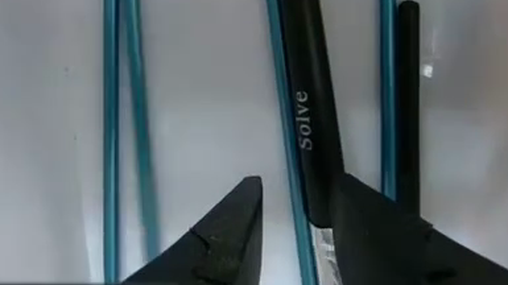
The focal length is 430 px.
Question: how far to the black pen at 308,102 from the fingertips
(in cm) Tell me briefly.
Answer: Something like 2.4 cm.

